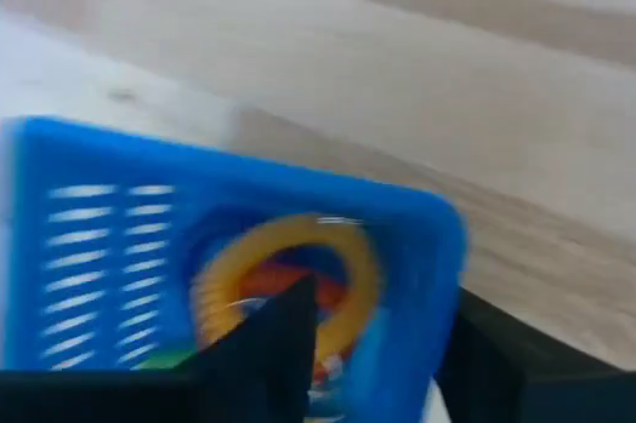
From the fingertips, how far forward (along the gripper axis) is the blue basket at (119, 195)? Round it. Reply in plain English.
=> In the gripper's forward direction, the gap from the tips to the blue basket at (119, 195) measures 2 cm.
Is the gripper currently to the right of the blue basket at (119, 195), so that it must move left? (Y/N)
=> Y
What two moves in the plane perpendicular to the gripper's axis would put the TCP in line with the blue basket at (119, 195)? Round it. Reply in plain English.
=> Aligning the claw with the blue basket at (119, 195) in the end effector's frame takes 8 cm left and 2 cm up.
